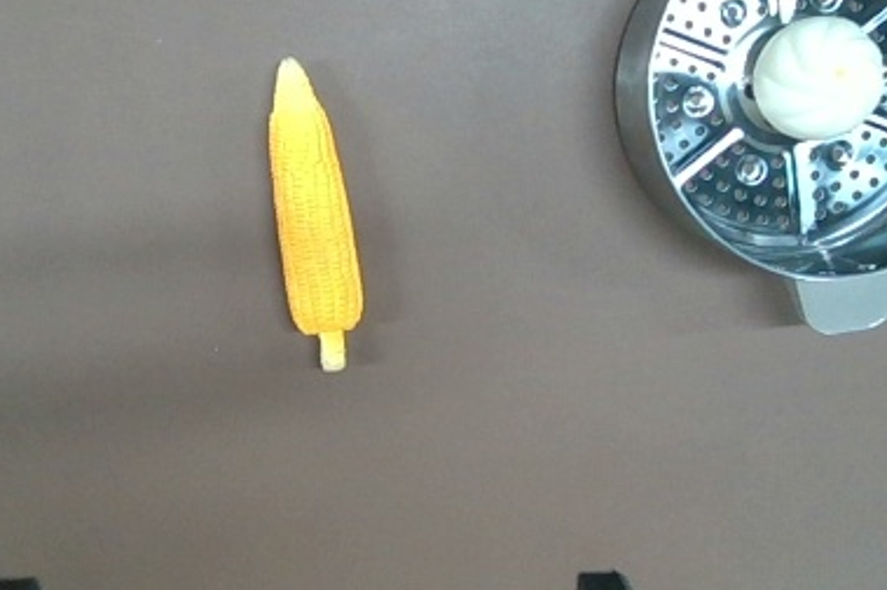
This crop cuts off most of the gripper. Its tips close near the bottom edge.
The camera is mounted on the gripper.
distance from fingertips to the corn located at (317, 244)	42.4 centimetres.
